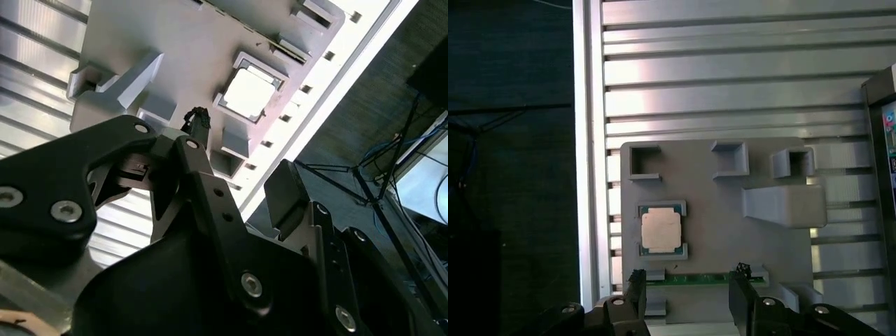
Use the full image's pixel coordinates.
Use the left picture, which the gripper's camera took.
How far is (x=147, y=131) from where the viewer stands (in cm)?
11.0

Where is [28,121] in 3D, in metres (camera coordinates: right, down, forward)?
(-0.242, -0.055, 0.340)

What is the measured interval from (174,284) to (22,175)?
0.149 feet

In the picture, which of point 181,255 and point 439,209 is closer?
point 181,255

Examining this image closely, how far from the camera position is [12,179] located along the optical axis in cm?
6.4

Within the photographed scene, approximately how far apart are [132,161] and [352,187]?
1439 mm

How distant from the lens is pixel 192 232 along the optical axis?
8.1cm

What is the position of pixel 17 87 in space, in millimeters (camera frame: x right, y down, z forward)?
(-238, -90, 316)

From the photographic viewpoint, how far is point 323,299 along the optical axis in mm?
73

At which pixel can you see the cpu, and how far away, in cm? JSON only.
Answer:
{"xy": [249, 92], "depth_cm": 28.7}

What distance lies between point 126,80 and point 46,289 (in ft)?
0.588

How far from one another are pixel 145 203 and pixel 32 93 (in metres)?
0.199

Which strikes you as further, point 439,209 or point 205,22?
point 439,209

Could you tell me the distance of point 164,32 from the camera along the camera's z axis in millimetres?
271

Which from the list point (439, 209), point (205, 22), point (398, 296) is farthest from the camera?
point (439, 209)

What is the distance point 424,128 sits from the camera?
1205mm

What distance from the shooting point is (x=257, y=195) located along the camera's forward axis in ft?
1.289

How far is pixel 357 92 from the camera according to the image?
1.145 meters
